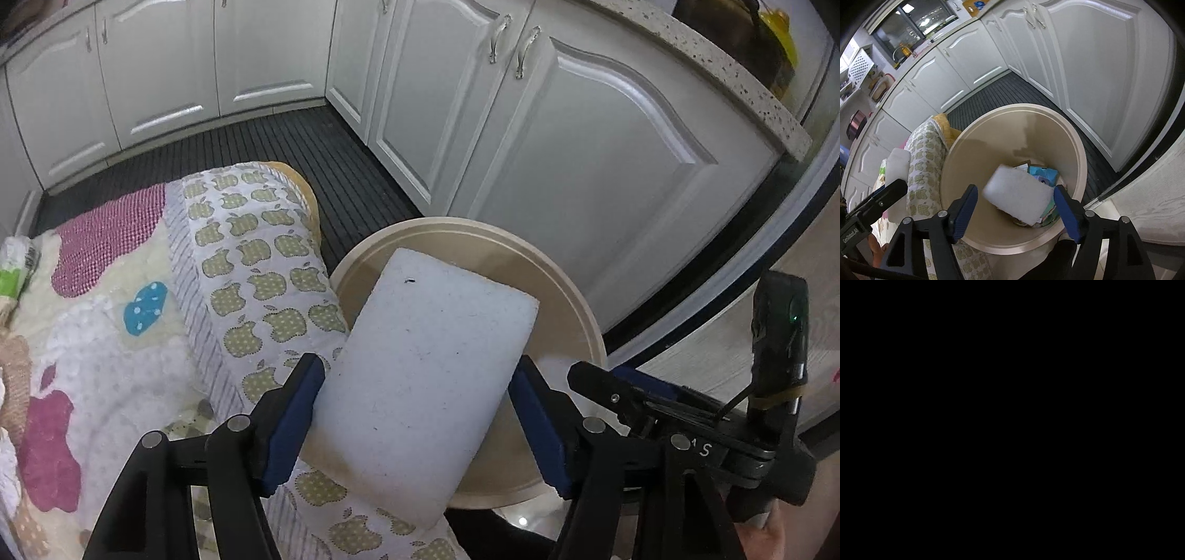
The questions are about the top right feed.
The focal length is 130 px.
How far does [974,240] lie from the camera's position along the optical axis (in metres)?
0.163

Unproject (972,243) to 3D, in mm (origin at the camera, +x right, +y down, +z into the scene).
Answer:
(-62, 135, 158)

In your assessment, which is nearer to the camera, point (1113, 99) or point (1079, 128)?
point (1113, 99)

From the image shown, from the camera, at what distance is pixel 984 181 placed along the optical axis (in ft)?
1.165

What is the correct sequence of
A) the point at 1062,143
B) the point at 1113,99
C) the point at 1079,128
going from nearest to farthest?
the point at 1062,143 < the point at 1113,99 < the point at 1079,128

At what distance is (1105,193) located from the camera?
37.1 cm

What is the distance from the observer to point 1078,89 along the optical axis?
0.419 m

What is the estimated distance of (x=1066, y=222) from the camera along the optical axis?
0.262 ft

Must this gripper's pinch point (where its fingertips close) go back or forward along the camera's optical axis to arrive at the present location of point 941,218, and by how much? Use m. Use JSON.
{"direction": "back", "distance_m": 0.062}

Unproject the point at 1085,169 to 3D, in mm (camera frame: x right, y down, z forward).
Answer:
(91, 20, 152)

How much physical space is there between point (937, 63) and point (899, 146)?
3.095ft

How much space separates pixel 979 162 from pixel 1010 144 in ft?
0.305

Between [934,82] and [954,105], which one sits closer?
[934,82]

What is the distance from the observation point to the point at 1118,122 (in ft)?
1.004

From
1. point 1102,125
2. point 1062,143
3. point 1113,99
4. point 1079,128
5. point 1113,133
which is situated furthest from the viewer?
point 1079,128

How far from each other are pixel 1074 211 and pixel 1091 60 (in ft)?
1.254

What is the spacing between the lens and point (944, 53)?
859 mm

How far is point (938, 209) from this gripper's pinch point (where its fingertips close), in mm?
144

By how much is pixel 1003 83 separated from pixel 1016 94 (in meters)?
0.316

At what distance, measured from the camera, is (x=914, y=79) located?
2.938 ft

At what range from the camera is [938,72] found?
0.981 m

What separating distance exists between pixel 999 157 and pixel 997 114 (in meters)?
0.132

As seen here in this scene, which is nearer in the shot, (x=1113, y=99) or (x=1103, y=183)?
(x=1113, y=99)

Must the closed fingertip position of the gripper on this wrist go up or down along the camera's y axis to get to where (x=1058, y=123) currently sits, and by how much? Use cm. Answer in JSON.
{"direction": "up", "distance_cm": 8.6}

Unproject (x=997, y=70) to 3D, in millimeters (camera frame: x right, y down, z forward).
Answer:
(-172, -883, 1211)

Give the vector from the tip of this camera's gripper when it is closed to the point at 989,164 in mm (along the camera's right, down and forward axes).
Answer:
(-67, -4, 229)

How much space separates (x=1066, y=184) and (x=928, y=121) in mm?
416
